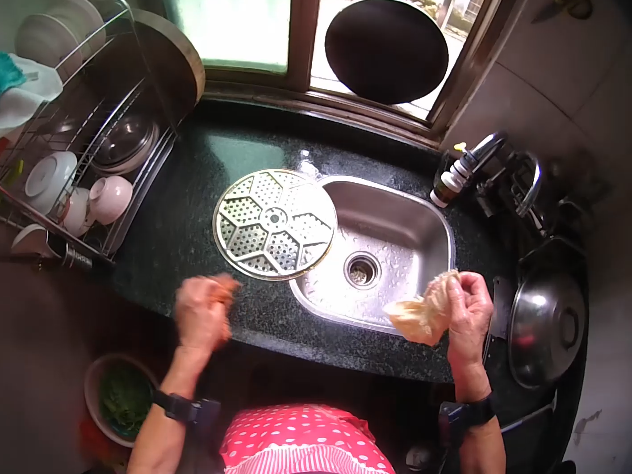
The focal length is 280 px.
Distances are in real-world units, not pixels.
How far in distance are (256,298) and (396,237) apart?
0.469m

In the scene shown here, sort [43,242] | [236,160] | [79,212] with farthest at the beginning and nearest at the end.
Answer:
[236,160], [79,212], [43,242]

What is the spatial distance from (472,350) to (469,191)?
2.007 feet

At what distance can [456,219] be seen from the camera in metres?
0.685

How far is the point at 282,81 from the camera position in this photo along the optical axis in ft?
2.038

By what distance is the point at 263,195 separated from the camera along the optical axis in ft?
2.043

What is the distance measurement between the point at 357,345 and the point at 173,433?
0.379 metres

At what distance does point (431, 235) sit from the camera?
2.360ft

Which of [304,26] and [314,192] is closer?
[304,26]

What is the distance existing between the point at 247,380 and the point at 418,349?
79.8 centimetres

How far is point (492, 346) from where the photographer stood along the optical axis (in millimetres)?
546

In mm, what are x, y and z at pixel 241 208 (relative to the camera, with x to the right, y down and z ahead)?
(-166, -66, 602)

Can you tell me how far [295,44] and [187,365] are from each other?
65.5cm

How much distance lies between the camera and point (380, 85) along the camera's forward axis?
2.104ft

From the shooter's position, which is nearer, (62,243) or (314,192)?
(62,243)

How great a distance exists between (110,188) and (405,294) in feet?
2.599

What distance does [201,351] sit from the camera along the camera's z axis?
0.346 meters

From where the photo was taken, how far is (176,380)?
1.020 feet

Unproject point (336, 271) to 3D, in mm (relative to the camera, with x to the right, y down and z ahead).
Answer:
(56, 95, 754)

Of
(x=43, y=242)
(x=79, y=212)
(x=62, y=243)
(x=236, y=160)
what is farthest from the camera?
(x=236, y=160)

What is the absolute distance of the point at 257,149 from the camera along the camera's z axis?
676mm

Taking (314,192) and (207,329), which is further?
(314,192)

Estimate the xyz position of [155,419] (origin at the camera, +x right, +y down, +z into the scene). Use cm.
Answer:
(-20.8, 24.7, 26.2)
